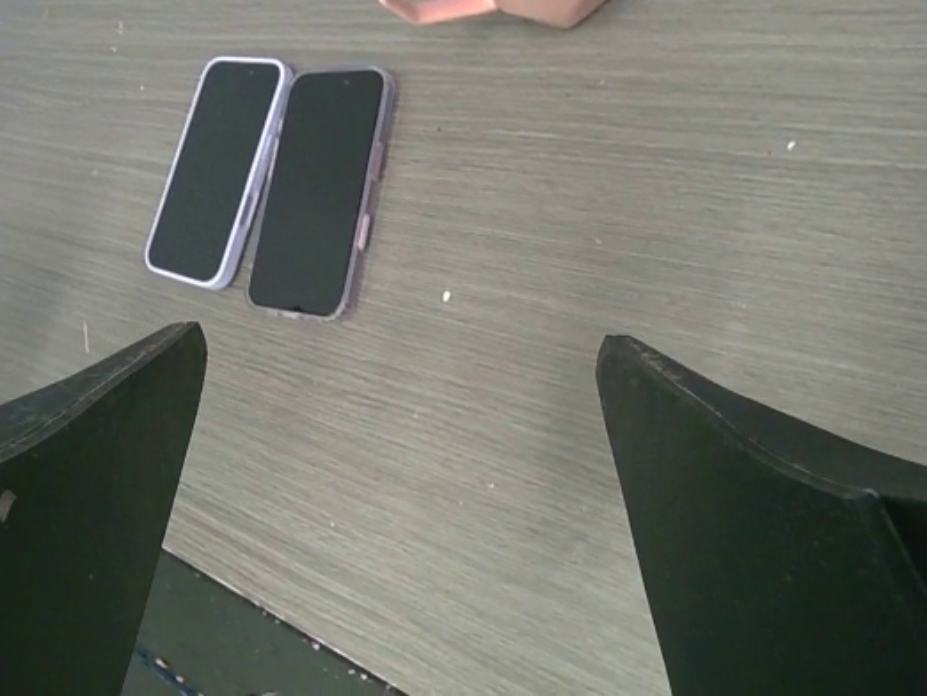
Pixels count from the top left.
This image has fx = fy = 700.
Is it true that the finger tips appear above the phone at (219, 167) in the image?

No.

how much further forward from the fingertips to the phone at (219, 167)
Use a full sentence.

In the pointing direction, the distance still to close between the jaws and the phone at (219, 167) is 24.9 centimetres.

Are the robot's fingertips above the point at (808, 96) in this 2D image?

No.

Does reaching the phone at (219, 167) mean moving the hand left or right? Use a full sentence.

To center on the phone at (219, 167), the arm must translate left.

